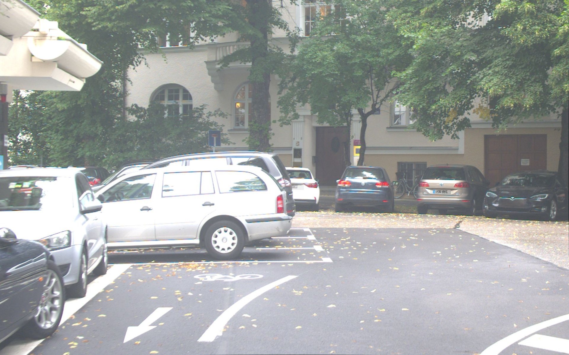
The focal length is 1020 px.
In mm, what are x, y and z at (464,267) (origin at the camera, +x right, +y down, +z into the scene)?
(2595, 1328, 14510)

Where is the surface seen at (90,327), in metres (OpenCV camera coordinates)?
(-1.73, 1.37, 9.12)

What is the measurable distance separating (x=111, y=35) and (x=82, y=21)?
5.90 ft

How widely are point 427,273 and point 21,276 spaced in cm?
756

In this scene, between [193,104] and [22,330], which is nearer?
[22,330]

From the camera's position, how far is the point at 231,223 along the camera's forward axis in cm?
1555

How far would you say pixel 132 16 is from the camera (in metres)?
31.1

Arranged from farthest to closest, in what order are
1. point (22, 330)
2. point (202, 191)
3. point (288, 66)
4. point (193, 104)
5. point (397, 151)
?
point (193, 104), point (397, 151), point (288, 66), point (202, 191), point (22, 330)

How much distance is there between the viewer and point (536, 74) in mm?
27428

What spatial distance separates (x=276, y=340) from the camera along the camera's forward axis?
27.4ft

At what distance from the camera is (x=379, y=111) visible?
114ft

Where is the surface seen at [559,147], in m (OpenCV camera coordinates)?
(10.45, -1.00, 38.34)

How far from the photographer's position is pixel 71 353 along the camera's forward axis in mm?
8005

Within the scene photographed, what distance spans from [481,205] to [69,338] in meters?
22.9

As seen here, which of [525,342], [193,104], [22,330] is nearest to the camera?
[22,330]

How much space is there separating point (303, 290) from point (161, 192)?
167 inches

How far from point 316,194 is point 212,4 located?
261 inches

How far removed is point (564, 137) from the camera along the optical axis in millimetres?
38245

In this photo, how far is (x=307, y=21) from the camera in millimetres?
42680

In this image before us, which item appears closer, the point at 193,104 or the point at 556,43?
the point at 556,43

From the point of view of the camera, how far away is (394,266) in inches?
576

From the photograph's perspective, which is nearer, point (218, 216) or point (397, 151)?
point (218, 216)

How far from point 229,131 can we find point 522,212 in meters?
13.4
